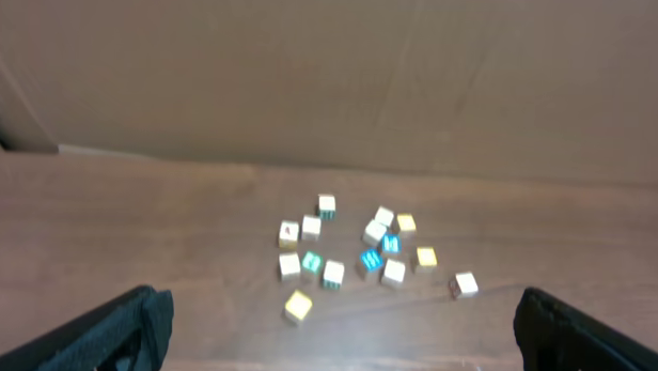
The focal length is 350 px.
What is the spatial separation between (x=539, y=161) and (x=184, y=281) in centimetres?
76.2

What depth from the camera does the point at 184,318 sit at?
513 millimetres

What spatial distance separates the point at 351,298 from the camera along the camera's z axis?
56.7 cm

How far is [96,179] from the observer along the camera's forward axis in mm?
654

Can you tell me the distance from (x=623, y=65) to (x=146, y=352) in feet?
2.59

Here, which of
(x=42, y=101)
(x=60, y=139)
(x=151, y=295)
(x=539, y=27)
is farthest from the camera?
(x=60, y=139)

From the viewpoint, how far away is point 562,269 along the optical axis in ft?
2.17

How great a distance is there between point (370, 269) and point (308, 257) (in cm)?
10.4

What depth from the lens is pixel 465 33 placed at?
533mm

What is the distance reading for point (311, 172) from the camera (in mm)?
737

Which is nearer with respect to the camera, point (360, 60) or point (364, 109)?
point (360, 60)

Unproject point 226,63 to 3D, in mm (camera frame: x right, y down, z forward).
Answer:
(-167, -199, 565)

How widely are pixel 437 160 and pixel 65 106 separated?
73.5cm

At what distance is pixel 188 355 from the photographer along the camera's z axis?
1.582 ft

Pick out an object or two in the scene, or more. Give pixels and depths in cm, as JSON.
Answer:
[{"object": "cardboard wall", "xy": [329, 76], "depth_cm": 58.3}]

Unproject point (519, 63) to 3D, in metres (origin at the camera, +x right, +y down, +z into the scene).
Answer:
(0.321, -0.205, 0.577)

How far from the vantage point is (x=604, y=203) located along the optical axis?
0.80 meters

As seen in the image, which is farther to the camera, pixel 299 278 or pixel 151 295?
pixel 299 278
